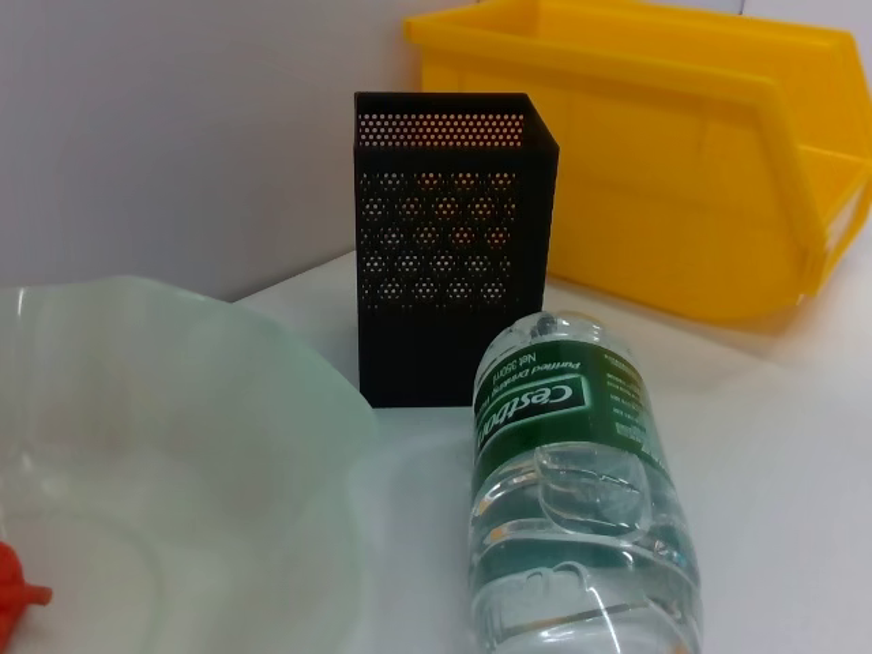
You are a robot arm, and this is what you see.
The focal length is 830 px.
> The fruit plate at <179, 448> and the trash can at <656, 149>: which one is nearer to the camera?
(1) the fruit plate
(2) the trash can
(1) the fruit plate
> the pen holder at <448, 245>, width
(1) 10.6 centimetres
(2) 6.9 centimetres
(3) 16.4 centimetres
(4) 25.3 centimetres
(2) 6.9 centimetres
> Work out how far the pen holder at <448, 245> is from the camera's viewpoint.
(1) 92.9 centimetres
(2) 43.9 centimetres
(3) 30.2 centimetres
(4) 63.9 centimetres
(3) 30.2 centimetres
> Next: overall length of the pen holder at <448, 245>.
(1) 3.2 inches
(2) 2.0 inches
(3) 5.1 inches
(3) 5.1 inches
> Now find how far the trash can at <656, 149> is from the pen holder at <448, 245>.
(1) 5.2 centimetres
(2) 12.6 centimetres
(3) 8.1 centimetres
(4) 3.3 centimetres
(2) 12.6 centimetres
